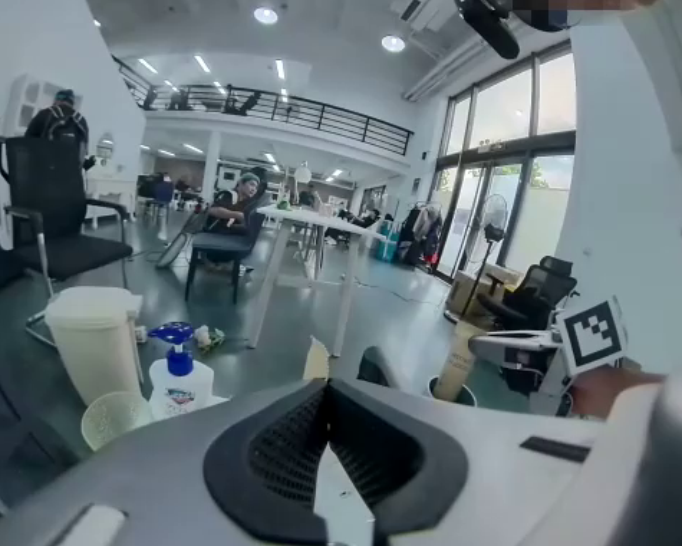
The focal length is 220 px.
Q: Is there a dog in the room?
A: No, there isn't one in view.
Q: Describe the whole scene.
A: A wide-angle view shows a bright, high-ceilinged workspace with white walls, a railed upper level and tall windows on the right. People are in the background near tables and chairs, and a black gripper is in the foreground. Near the gripper are a white bottle with a blue pump top and a pale bin.
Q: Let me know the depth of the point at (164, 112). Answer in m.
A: 3.78
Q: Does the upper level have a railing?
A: Yes, a dark railing runs along the upper level.
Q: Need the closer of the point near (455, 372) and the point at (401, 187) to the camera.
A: point near (455, 372)
